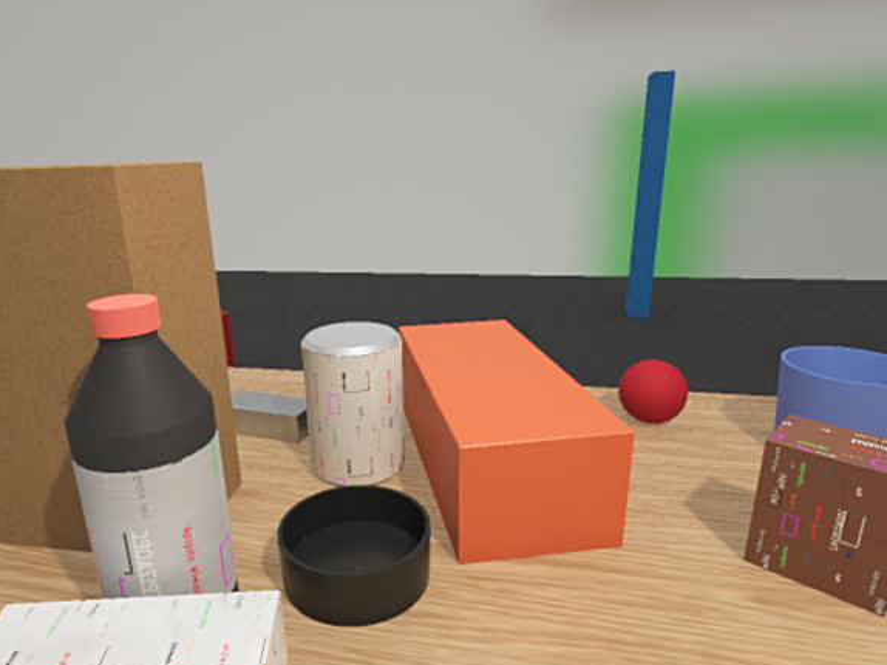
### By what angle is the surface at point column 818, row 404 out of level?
86°

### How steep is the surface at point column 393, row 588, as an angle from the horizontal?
89°

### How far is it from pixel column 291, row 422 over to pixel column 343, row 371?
12.2 centimeters

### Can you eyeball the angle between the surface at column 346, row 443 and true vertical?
0°

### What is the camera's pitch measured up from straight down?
73°

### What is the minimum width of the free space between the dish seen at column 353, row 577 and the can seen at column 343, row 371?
4.8 centimeters

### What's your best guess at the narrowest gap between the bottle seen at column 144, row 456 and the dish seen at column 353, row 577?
2.4 centimeters

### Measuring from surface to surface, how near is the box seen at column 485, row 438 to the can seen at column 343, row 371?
1.4 centimeters

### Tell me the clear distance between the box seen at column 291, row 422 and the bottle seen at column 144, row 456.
16.6 centimeters

